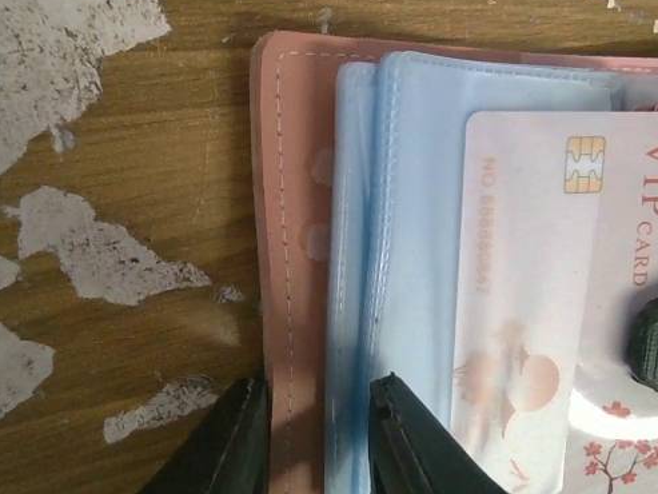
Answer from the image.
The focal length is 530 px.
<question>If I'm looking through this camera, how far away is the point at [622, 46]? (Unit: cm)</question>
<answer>Around 12.2 centimeters.</answer>
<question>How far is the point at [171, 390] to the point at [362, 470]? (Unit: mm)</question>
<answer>Straight line: 40 millimeters.</answer>
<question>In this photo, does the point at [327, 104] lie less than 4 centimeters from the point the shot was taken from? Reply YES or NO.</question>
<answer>NO</answer>
